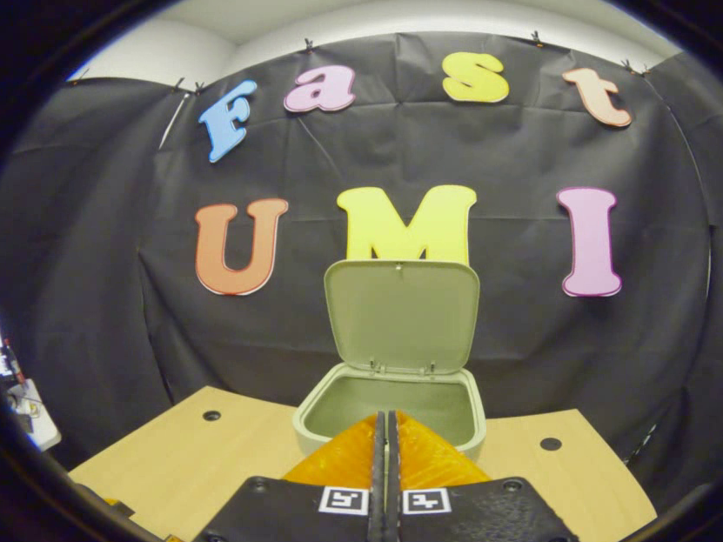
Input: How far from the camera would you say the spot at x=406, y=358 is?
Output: From the viewpoint of this photo, the spot at x=406, y=358 is 38.2 cm away.
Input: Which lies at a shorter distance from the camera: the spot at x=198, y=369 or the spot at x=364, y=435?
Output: Of the spot at x=198, y=369 and the spot at x=364, y=435, nearest the camera position is the spot at x=364, y=435.
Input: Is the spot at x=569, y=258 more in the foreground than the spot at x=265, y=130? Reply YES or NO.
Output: YES
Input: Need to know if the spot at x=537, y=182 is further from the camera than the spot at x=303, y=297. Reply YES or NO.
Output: NO
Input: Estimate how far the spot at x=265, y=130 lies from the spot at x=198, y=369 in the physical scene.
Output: In the real scene, the spot at x=198, y=369 and the spot at x=265, y=130 are separated by 91.2 cm, point to point.
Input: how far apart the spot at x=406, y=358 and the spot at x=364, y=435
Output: A string stretched from the spot at x=406, y=358 to the spot at x=364, y=435 would measure 28.8 cm.
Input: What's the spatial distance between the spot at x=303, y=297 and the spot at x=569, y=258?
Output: As the crow flies, the spot at x=303, y=297 to the spot at x=569, y=258 is 67.2 cm.
